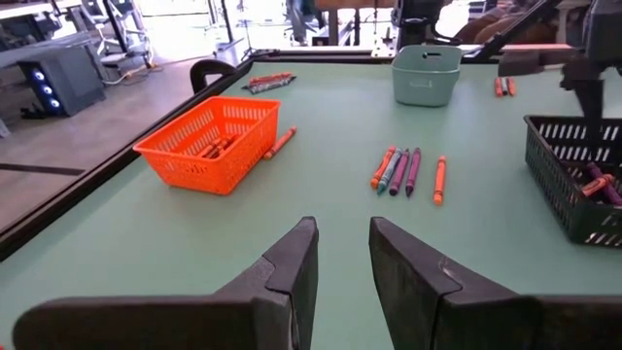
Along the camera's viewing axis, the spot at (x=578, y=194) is 24.5 centimetres out.
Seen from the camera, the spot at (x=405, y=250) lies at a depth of 7.9 centimetres.
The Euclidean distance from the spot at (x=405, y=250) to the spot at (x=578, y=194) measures 25.0 centimetres.
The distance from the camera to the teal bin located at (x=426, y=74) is 46.7 centimetres.
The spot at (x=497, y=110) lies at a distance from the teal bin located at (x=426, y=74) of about 11.6 centimetres.
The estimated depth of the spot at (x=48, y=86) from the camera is 209.8 centimetres.
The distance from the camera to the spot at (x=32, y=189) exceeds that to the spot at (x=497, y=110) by 107.2 centimetres.
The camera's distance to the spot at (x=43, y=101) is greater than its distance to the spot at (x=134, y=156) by 174.9 centimetres.
